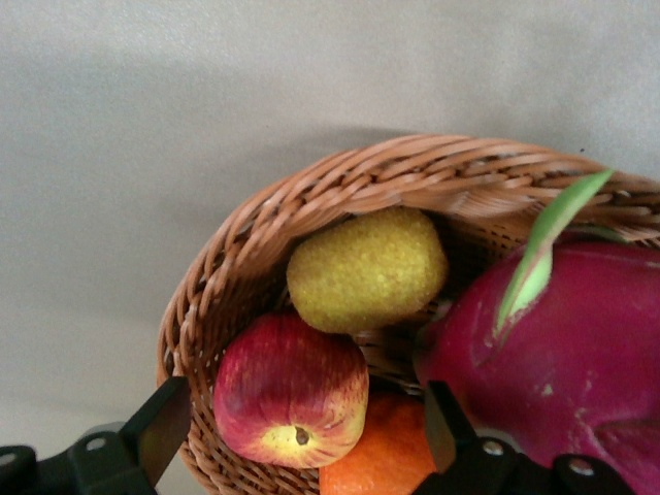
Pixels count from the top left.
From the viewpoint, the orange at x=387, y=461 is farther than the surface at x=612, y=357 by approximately 0.08 metres.
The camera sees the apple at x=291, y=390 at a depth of 0.16 metres.
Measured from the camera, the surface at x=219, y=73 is 0.19 metres away.
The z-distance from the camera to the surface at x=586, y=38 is 0.17 metres.
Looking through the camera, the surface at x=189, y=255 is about 0.23 metres away.
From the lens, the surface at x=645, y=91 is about 0.18 metres away.
